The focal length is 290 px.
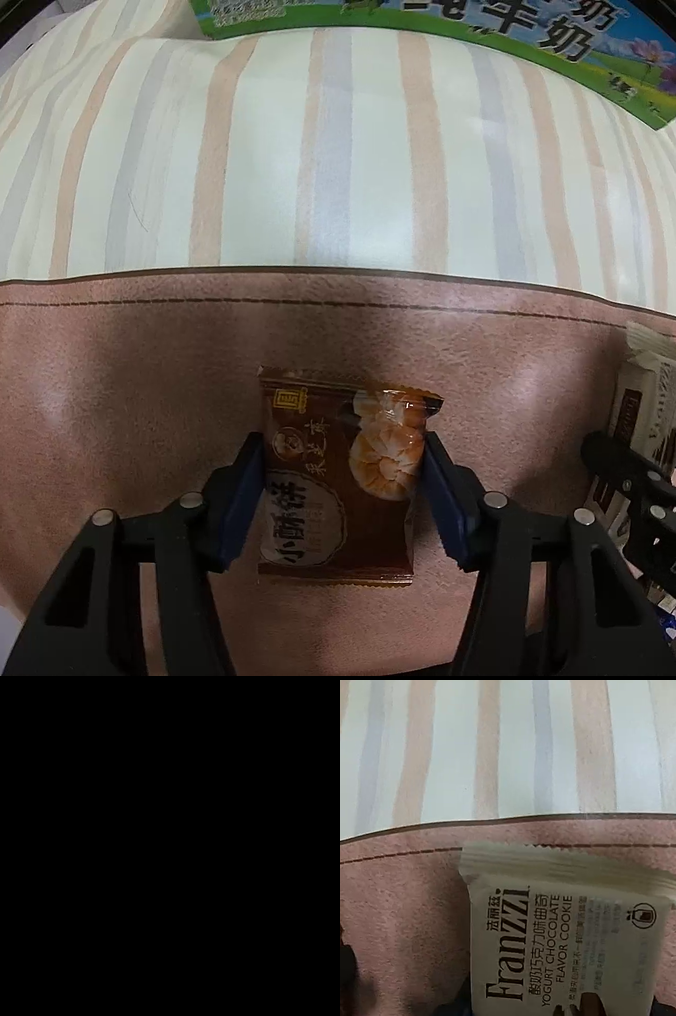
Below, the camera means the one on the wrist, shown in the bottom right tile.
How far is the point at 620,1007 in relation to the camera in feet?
0.26

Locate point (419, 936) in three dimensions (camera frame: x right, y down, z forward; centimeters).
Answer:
(-4.6, 4.3, 13.8)

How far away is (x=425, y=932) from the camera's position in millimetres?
137

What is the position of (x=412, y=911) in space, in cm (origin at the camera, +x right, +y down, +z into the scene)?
(-4.9, 3.0, 13.9)

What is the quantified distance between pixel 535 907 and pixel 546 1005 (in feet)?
0.11

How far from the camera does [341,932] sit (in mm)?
153

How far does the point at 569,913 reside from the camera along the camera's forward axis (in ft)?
0.28

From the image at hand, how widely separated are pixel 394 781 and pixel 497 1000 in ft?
0.37

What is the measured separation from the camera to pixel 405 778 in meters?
0.14

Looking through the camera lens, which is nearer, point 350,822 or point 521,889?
point 521,889

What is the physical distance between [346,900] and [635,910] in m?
0.15

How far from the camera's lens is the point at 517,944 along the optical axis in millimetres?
90

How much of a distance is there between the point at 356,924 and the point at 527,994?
113mm

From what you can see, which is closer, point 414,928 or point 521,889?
point 521,889

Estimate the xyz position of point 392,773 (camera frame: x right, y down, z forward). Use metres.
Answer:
(-0.059, -0.039, 0.136)

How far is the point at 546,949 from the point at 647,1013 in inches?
1.66

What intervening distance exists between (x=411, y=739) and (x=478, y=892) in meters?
0.09

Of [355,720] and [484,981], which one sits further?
[355,720]

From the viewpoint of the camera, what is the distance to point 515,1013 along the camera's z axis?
3.46 inches

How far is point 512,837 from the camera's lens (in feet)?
0.41

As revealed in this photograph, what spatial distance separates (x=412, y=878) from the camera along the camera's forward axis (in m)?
0.14
